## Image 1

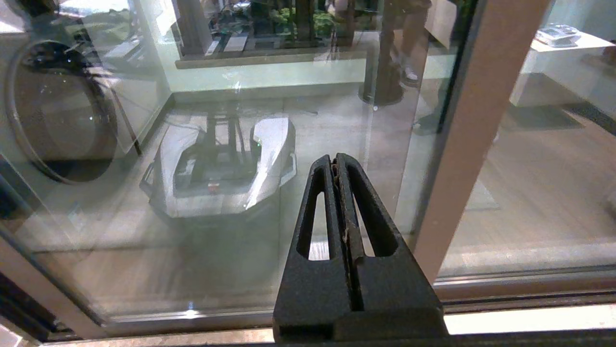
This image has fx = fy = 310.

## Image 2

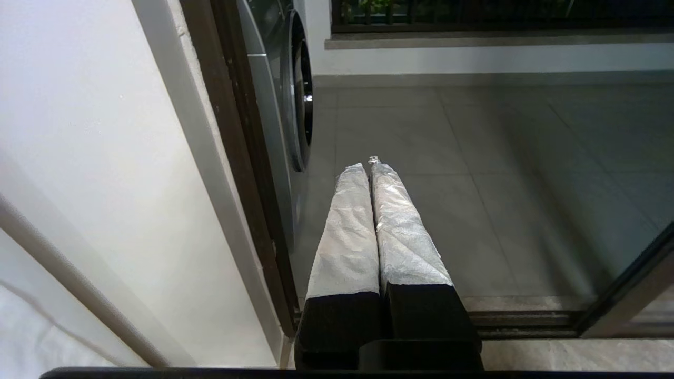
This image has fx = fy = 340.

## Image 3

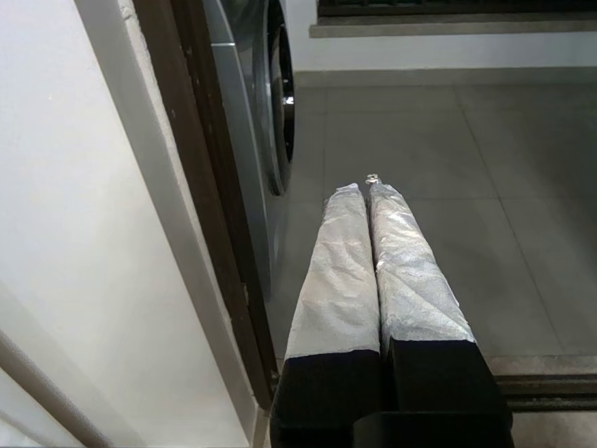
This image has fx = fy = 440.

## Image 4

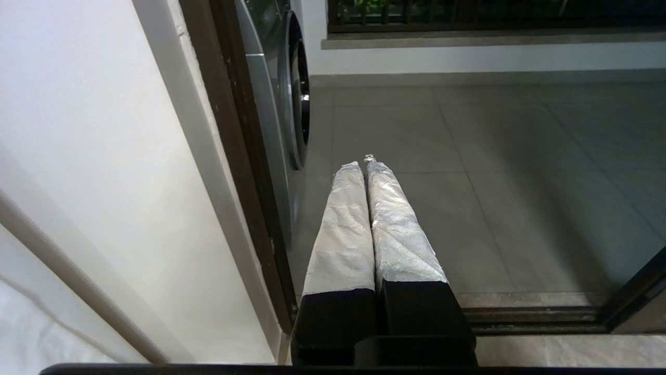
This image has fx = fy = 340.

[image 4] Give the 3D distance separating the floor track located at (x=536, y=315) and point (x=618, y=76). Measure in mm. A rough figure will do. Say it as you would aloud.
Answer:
one thousand nine hundred forty-four millimetres
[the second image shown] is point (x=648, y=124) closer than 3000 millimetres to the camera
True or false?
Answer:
true
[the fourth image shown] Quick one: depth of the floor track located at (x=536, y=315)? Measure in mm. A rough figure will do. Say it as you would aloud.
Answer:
one thousand three millimetres
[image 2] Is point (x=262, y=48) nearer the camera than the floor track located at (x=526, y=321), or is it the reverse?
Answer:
point (x=262, y=48)
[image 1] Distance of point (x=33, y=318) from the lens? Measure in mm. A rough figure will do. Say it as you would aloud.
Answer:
eight hundred eighty-two millimetres
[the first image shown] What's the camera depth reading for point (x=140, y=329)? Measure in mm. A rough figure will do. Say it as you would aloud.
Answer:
nine hundred forty-four millimetres
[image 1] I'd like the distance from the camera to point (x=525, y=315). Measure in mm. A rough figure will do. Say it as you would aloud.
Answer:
nine hundred fifty-nine millimetres
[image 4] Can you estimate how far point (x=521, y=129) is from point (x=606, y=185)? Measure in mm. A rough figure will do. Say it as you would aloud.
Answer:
four hundred eighty-four millimetres
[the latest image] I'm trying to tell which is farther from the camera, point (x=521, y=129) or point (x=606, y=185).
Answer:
point (x=521, y=129)
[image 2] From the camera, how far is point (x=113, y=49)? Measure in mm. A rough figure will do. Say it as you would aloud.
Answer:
three hundred thirty-one millimetres
